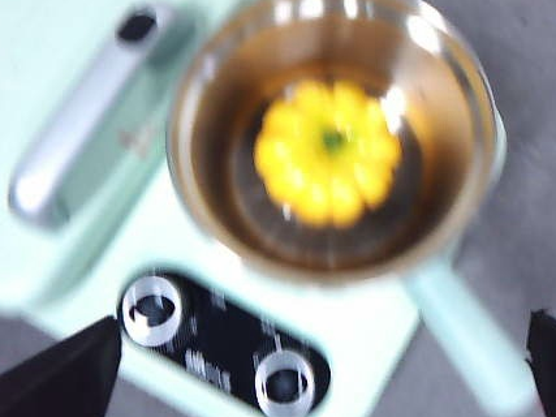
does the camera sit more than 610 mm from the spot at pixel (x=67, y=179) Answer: No.
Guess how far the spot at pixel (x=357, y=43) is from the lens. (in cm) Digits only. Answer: 29.2
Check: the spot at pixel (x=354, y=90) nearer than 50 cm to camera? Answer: Yes.
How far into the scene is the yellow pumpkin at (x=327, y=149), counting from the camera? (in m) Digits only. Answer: 0.304
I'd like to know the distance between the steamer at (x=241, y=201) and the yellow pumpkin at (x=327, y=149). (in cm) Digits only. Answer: 5.4
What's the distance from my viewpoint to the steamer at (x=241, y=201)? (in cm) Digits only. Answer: 31.4
